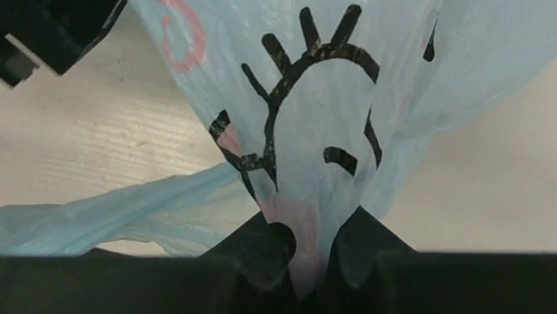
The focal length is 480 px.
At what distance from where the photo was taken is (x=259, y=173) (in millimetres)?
99

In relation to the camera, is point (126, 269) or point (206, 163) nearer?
point (126, 269)

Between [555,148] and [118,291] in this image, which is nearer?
[118,291]

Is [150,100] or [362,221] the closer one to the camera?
[362,221]

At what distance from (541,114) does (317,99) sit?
25.4 centimetres

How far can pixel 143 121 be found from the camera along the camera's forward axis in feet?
1.020

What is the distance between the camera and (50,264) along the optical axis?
0.035m

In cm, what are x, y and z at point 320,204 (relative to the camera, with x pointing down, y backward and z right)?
(1.0, -9.9, 0.9)

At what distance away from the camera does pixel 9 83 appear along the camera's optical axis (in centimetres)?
15.0

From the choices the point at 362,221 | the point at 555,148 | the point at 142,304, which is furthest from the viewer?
the point at 555,148

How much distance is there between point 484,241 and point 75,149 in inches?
10.70

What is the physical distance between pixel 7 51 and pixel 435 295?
0.147 meters

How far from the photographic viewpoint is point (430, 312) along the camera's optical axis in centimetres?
3.0

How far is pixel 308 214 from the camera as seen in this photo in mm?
97

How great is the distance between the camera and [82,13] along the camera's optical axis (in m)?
0.152

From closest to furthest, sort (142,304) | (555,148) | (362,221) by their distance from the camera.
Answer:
(142,304), (362,221), (555,148)

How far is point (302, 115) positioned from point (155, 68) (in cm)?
22.4

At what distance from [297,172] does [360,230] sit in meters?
0.017

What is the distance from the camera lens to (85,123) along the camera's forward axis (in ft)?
1.027

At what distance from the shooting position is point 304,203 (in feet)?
0.323

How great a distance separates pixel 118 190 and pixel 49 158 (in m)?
0.049

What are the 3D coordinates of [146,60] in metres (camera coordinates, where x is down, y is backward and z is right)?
(-0.060, -0.302, -0.081)

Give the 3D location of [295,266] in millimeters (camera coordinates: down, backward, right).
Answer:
(16, -74, 3)
